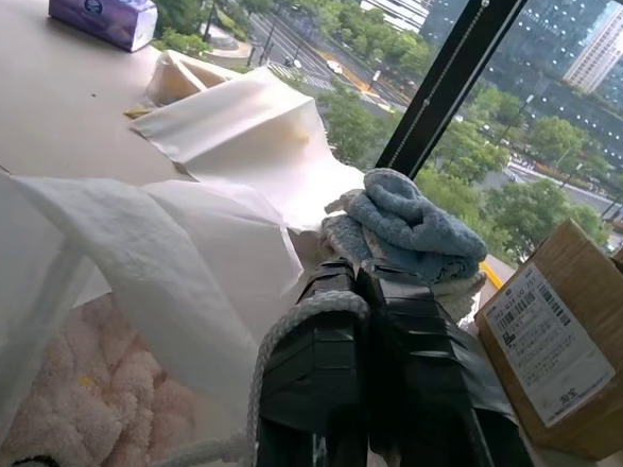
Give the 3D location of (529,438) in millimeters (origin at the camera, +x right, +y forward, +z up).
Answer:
(153, 292, -145)

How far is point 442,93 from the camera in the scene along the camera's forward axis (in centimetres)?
55.4

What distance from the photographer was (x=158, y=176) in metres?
0.360

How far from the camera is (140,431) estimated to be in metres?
0.171

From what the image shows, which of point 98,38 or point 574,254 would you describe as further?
point 98,38

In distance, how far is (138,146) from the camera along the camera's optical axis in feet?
1.247

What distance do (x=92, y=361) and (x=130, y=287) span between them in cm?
7.4

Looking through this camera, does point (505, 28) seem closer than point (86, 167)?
No

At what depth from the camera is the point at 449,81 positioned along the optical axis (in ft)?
1.784

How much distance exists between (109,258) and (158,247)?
17mm

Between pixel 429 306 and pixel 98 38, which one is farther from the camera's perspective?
pixel 98 38

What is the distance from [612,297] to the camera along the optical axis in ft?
0.874

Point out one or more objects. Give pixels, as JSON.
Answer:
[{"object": "white cord", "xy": [269, 344]}]

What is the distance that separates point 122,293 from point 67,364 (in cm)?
6.6

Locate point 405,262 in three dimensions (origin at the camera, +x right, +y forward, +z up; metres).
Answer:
(0.066, 0.294, -0.021)

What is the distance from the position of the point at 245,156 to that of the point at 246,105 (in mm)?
71

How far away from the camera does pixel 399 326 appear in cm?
6.4

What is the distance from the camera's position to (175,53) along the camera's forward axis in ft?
1.651
